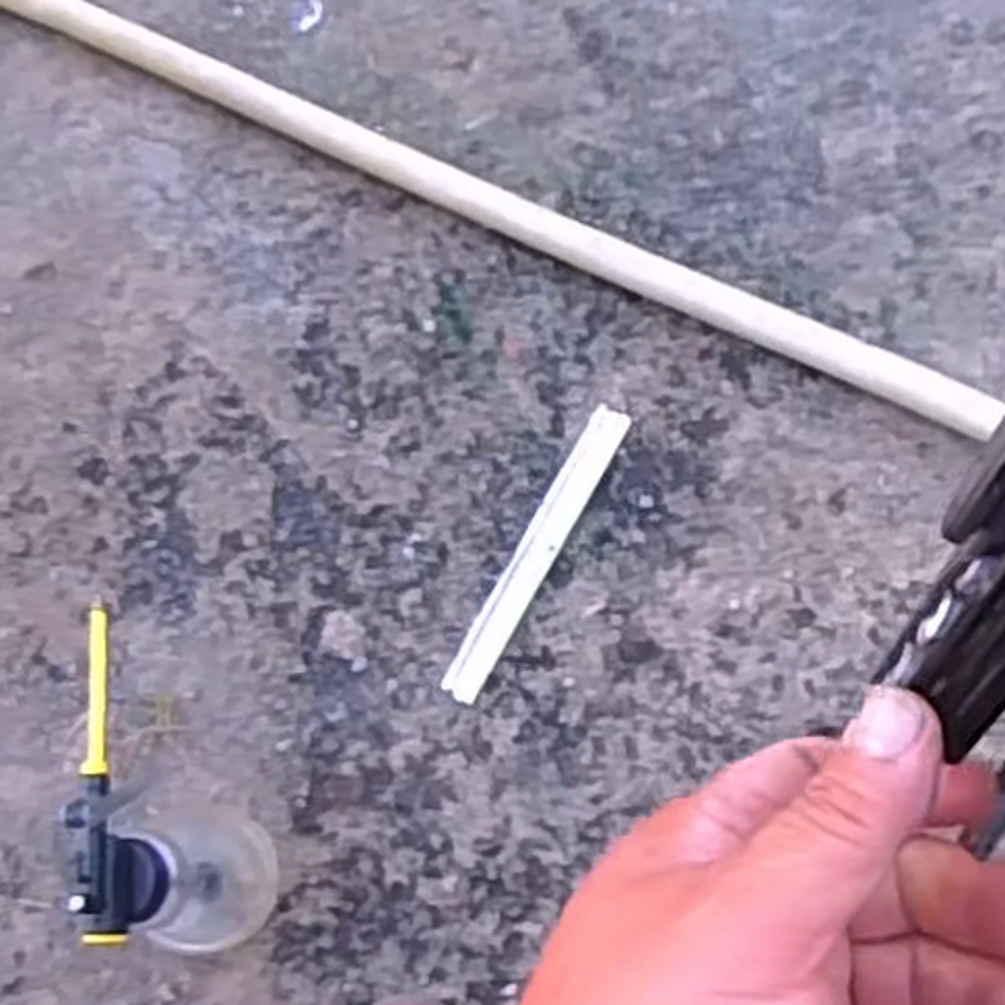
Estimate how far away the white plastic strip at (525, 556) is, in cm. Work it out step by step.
Opposite edges: (618, 410), (453, 699)
Actual span ≈ 17.8 cm
Span in pixels = √((618 − 453)² + (699 − 410)²) = 333 px
Focal length ≈ 1420 px
Distance from the camera = focal length × actual span ÷ span in pixels = 1420 × 17.8 ÷ 333 = 75.9 cm
